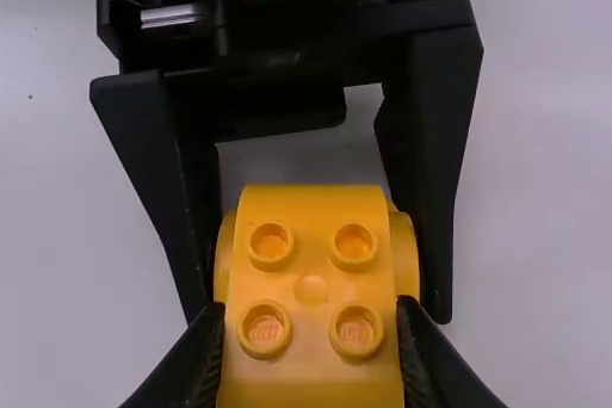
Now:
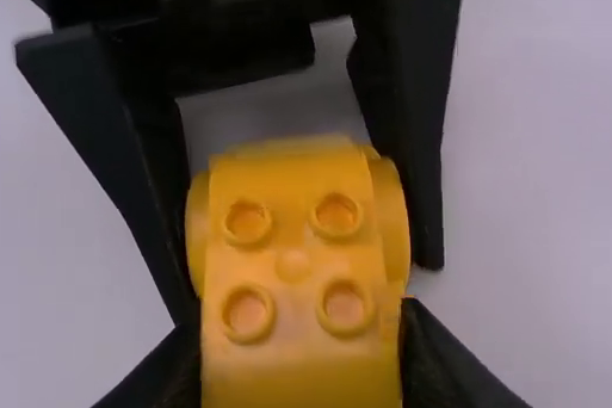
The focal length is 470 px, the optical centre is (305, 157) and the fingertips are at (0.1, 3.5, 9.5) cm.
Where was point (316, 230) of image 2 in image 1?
[334, 258]
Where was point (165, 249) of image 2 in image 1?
[194, 272]
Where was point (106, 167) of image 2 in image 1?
[152, 193]
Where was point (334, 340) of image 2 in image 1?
[345, 362]
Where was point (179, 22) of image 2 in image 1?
[229, 74]
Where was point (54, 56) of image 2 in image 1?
[121, 94]
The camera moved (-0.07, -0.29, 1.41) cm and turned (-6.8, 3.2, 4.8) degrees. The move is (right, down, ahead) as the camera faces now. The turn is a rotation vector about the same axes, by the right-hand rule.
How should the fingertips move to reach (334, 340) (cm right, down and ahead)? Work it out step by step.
Match in image 1: (345, 362)
Lens distortion: small
Without the rotation = (345, 362) rotated by (6.8, -3.2, -4.8) degrees = (331, 295)
Parallax in y = 295 − 340 = -45 px
Pixels from centre = 295 − 157 = 138 px
Depth = (focal length × move down − pixels from centre × move ahead) / parallax = (470 × (-0.29) − 138 × 1.41) / (-45) = (-136.3 − 194.58) / (-45) = -330.88 / (-45) = 7.4 cm
Right of the camera = (x − centre x) × depth / focal length = (334 − 305) × 7.4 / 470 = 0.5 cm
Down from the camera = (y − centre y) × depth / focal length = (340 − 157) × 7.4 / 470 = 2.9 cm
From the fingertips = (right, down, depth) − fingertips = (0.5, 2.9, 7.4) − (0.1, 3.5, 9.5) = (0.4, -0.6, -2.1) cm
Would closing now pinch that exact spot? maybe
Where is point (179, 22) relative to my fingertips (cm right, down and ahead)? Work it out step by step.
Match in image 1: (229, 74)
Lens distortion: small
Without the rotation = (229, 74) rotated by (6.8, -3.2, -4.8) degrees = (190, 22)
Parallax in x = 190 − 179 = 11 px
Pixels from centre = 190 − 305 = -115 px
Depth = (focal length × move right − pixels from centre × move ahead) / parallax = (470 × (-0.07) − (-115) × 1.41) / 11 = (-32.9 − (-162.15)) / 11 = 129.25 / 11 = 11.8 cm
Right of the camera = (x − centre x) × depth / focal length = (179 − 305) × 11.8 / 470 = -3.2 cm
Down from the camera = (y − centre y) × depth / focal length = (22 − 157) × 11.8 / 470 = -3.4 cm
From the fingertips = (right, down, depth) − fingertips = (-3.2, -3.4, 11.8) − (0.1, 3.5, 9.5) = (-3.3, -6.9, 2.3) cm
Would closing now pinch that exact spot? no
